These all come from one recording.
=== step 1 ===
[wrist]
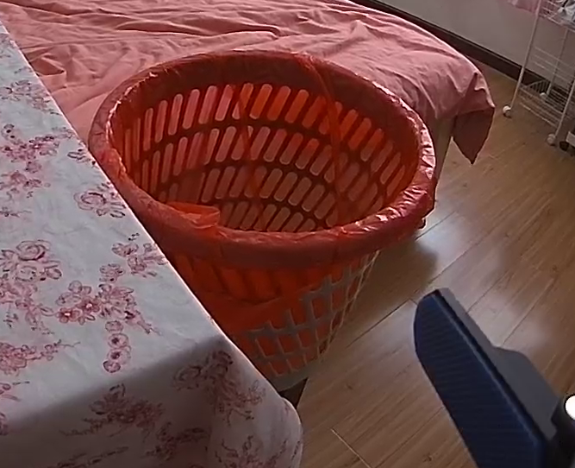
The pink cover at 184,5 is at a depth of 134.6 cm.
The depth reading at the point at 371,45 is 120.2 cm.
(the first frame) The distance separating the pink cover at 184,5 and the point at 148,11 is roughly 11.6 cm.
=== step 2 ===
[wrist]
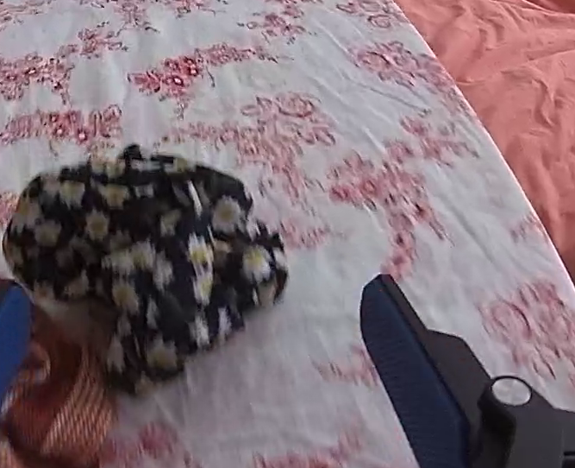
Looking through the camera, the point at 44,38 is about 25.7 cm away.
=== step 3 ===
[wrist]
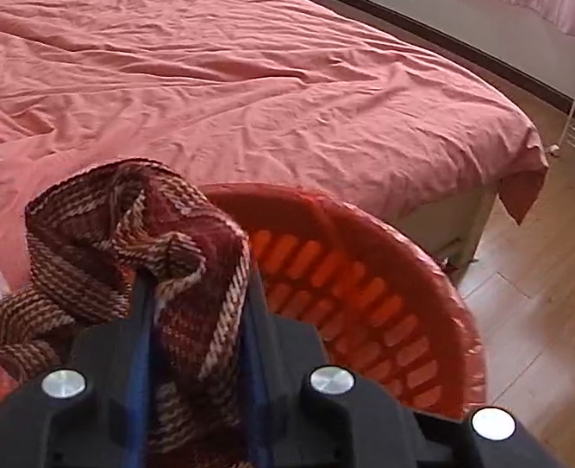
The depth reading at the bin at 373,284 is 37.6 cm.
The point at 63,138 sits 84.2 cm from the camera.
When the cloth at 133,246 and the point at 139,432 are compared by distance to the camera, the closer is the point at 139,432.
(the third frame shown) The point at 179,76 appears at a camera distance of 107.7 cm.
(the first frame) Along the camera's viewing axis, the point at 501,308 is 128.6 cm out.
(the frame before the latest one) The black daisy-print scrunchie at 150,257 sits 12.5 cm from the camera.
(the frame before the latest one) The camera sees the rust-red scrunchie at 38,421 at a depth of 12.0 cm.
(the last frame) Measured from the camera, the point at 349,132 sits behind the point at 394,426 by 83.6 cm.
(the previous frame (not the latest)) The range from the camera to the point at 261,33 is 26.6 cm.
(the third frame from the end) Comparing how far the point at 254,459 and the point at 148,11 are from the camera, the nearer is the point at 254,459.
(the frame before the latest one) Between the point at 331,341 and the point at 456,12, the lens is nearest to the point at 331,341.
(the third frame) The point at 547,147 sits 191.1 cm from the camera.
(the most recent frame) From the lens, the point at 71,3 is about 142.2 cm away.
